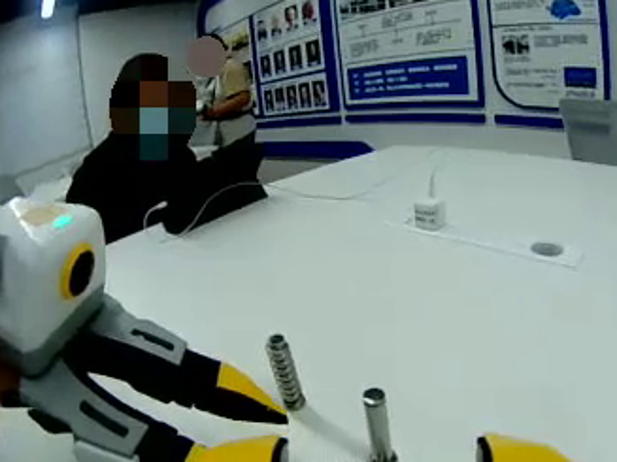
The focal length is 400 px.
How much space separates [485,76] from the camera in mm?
2050

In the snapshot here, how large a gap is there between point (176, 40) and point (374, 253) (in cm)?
497.7

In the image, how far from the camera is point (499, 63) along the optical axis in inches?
76.56

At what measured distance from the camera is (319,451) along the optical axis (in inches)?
8.70

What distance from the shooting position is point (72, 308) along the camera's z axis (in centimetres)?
16.0

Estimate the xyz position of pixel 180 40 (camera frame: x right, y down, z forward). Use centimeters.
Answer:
(-172.2, -239.8, 446.8)

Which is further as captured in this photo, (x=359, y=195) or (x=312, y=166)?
(x=312, y=166)

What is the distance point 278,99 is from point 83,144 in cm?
234.1

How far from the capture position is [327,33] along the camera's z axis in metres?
2.893

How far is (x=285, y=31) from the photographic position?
3.254m

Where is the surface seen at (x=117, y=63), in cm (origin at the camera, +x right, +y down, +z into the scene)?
(-234.7, -197.6, 404.5)

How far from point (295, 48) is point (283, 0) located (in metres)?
0.481

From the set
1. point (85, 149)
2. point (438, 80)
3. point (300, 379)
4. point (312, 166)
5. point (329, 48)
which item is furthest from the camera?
point (85, 149)

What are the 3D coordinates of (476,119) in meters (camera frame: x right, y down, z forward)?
(1.007, -0.704, 2.217)

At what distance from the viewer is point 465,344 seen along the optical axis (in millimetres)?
293

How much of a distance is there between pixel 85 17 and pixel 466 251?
16.356 ft

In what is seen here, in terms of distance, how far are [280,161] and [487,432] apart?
3.942 m

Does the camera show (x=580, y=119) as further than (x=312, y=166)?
No

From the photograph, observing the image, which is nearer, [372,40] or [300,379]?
[300,379]

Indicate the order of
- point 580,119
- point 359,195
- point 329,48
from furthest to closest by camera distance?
point 329,48 → point 580,119 → point 359,195

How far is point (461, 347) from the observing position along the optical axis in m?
0.288

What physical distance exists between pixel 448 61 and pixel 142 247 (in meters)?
2.192

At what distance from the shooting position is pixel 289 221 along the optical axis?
2.193 ft
